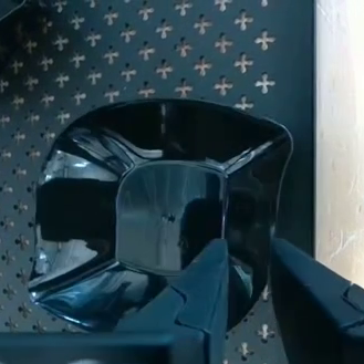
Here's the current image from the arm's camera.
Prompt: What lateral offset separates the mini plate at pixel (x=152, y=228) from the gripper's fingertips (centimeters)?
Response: Maybe 3.9 centimeters to the left.

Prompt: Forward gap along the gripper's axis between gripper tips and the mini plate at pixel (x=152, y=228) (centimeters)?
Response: 3.4 centimeters from the fingertips.

